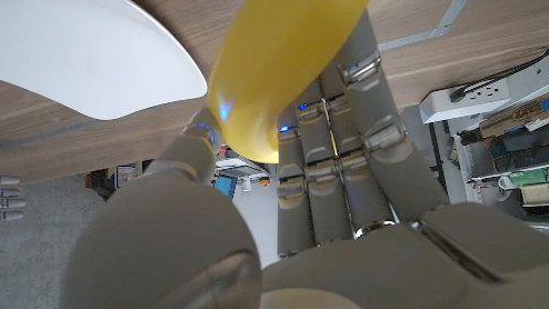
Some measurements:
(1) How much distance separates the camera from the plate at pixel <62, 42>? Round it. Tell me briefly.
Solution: The estimated depth of the plate at pixel <62, 42> from the camera is 0.26 m.
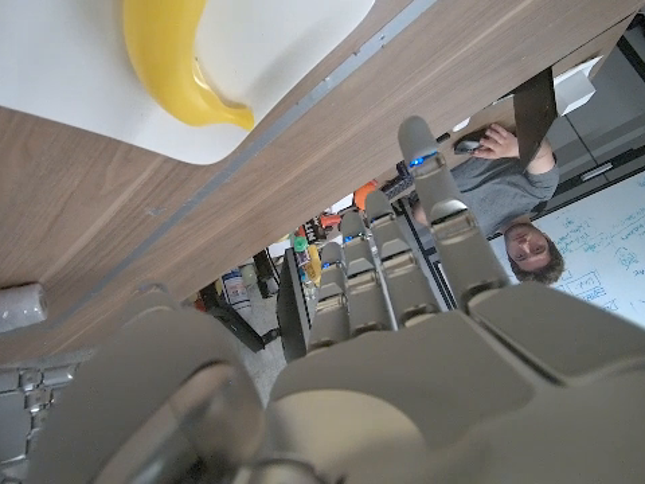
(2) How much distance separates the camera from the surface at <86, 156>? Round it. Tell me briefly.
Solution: The estimated depth of the surface at <86, 156> from the camera is 0.24 m.
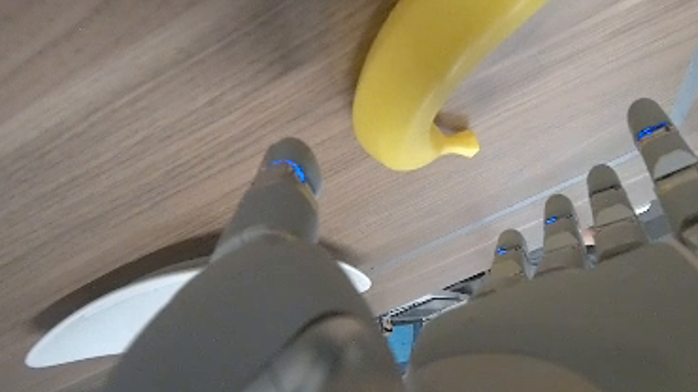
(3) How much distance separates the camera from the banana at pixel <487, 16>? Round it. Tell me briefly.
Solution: The estimated depth of the banana at pixel <487, 16> from the camera is 0.14 m.
